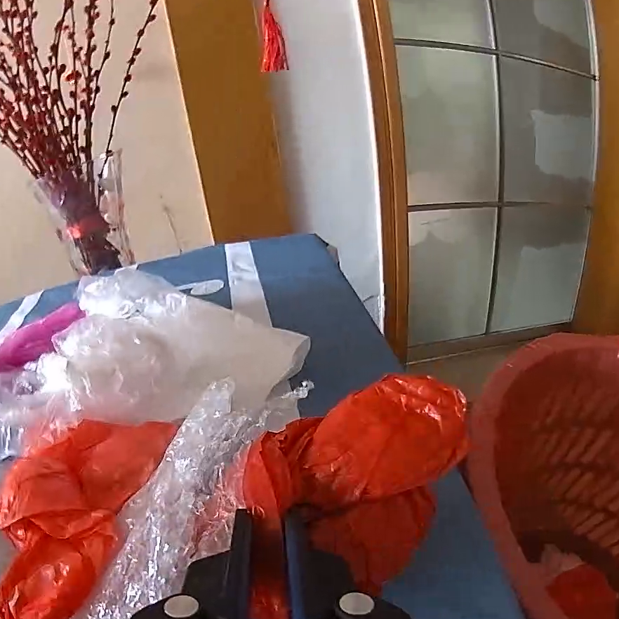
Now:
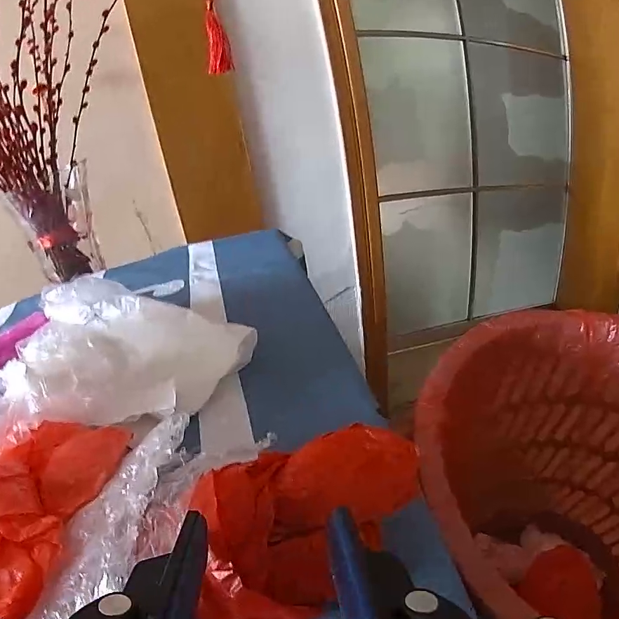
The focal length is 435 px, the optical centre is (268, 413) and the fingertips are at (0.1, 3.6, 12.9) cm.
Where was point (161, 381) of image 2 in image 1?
[211, 384]
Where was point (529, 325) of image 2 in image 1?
[569, 349]
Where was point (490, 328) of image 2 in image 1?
[536, 349]
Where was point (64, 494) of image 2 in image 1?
[108, 489]
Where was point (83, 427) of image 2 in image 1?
[126, 425]
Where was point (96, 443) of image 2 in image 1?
[141, 438]
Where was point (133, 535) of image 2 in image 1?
[187, 531]
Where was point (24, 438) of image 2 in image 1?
[62, 436]
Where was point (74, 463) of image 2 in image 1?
[117, 458]
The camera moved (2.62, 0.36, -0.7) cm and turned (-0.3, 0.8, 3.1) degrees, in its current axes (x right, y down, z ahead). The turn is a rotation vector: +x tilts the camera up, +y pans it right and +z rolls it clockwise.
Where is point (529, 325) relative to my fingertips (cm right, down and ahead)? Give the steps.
Match in image 1: (569, 349)
Lens distortion: too large to triangulate
Depth by eye ≈ 27.0 cm
Right of the camera ≈ 19.0 cm
Down from the camera ≈ -6.3 cm
From the fingertips = (right, down, depth) − fingertips = (19.0, -6.3, 27.0) − (0.1, 3.6, 12.9) = (18.9, -9.9, 14.1) cm
Is that point where the fingertips would close? no
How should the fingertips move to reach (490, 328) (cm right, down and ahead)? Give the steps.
Match in image 1: (536, 349)
Lens distortion: too large to triangulate
Depth by eye ≈ 27.1 cm
Right of the camera ≈ 15.5 cm
Down from the camera ≈ -6.0 cm
From the fingertips = (right, down, depth) − fingertips = (15.5, -6.0, 27.1) − (0.1, 3.6, 12.9) = (15.4, -9.6, 14.2) cm
Is that point where the fingertips would close? no
